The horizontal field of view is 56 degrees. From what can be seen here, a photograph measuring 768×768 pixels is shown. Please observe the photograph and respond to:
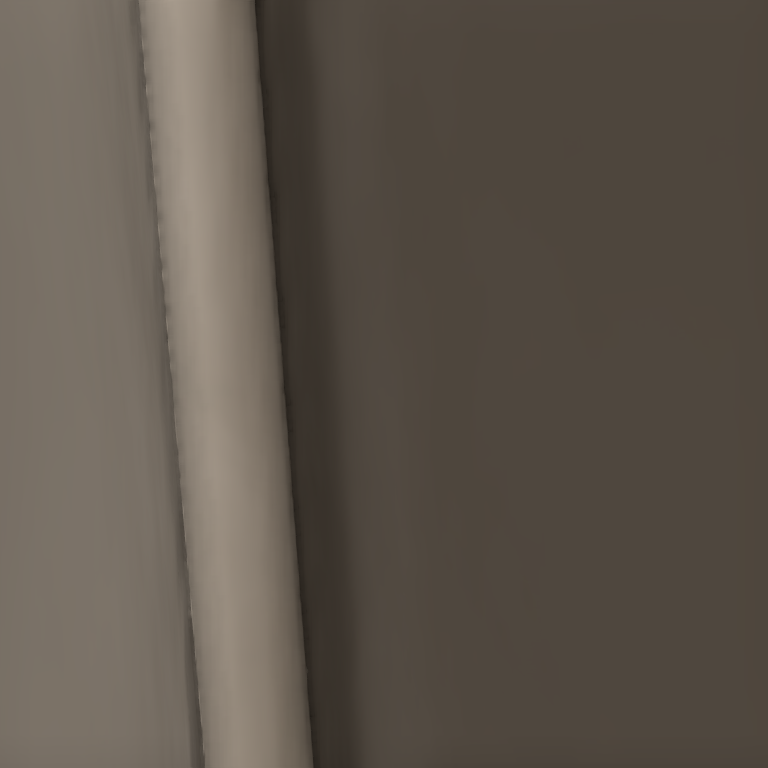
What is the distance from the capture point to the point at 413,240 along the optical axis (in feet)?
1.127

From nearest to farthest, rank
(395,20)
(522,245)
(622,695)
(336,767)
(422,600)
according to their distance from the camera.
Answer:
(622,695) → (522,245) → (395,20) → (422,600) → (336,767)

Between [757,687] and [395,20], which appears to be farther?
[395,20]

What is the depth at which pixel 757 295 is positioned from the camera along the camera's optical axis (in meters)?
0.140

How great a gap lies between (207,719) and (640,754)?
783 mm

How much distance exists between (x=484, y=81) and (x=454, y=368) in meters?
0.112

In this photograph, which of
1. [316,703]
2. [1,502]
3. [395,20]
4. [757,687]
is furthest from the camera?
[316,703]

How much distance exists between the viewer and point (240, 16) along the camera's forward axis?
2.744 feet

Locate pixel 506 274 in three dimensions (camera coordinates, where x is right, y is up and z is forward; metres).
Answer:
(0.042, 0.038, 0.248)

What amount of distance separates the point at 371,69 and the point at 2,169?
1.064 ft

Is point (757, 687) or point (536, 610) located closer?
point (757, 687)

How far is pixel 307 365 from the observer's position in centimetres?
68.6

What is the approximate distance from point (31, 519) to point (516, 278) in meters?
0.177

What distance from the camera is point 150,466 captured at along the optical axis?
13.94 inches

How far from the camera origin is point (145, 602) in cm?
26.4

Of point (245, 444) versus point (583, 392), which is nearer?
point (583, 392)

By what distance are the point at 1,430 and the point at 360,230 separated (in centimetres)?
36.9

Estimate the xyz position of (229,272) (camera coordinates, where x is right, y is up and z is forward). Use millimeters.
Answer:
(-181, 131, 845)

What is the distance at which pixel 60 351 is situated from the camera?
0.133 m

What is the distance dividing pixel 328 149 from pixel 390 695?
1.226 feet

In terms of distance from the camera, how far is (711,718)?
6.43 inches

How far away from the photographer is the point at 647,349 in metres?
0.175

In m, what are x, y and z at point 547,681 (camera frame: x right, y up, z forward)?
(0.055, -0.100, 0.243)
